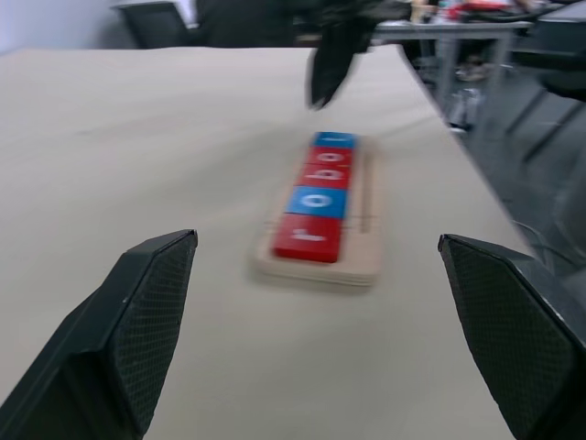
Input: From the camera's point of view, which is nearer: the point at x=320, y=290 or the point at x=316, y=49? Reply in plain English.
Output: Of the point at x=320, y=290 and the point at x=316, y=49, the shallower in depth is the point at x=320, y=290.
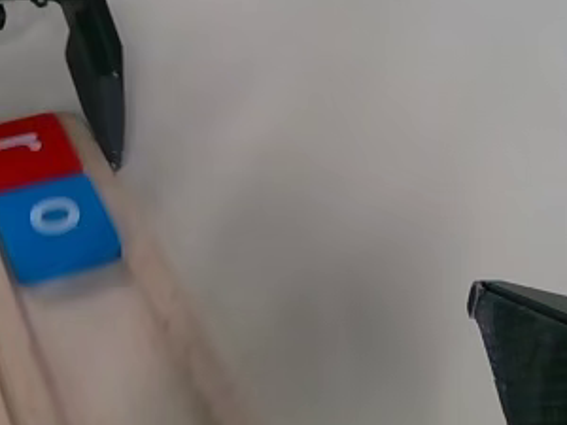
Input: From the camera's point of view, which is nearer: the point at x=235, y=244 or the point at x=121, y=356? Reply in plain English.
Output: Of the point at x=235, y=244 and the point at x=121, y=356, the shallower in depth is the point at x=121, y=356.
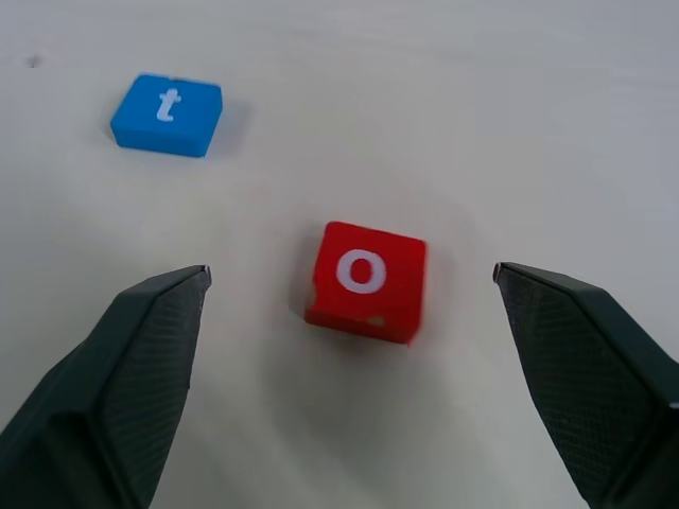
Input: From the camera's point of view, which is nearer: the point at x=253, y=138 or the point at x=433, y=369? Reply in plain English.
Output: Of the point at x=253, y=138 and the point at x=433, y=369, the shallower in depth is the point at x=433, y=369.
